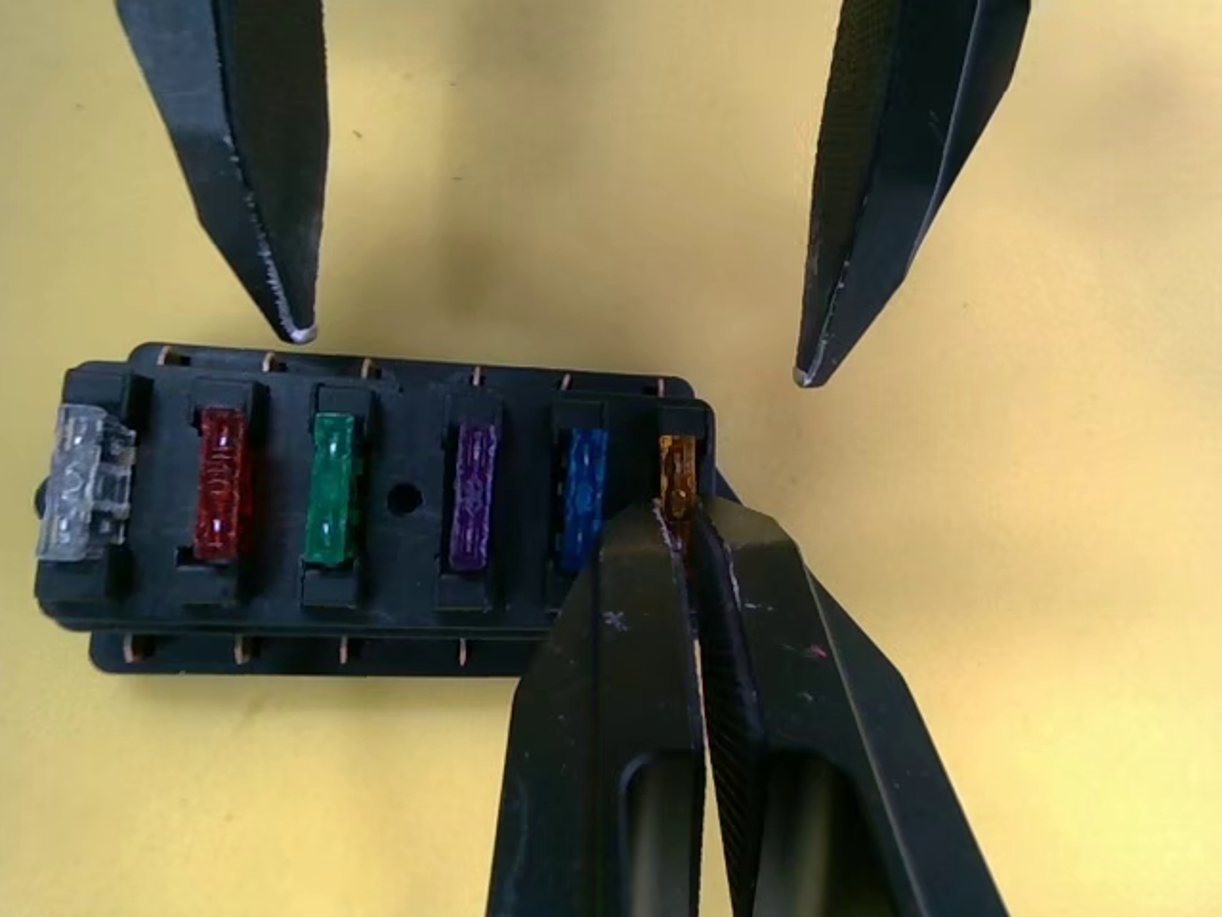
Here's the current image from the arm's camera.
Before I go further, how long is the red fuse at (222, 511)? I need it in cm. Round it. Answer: Around 2 cm.
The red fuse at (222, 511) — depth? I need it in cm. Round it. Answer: Around 10 cm.
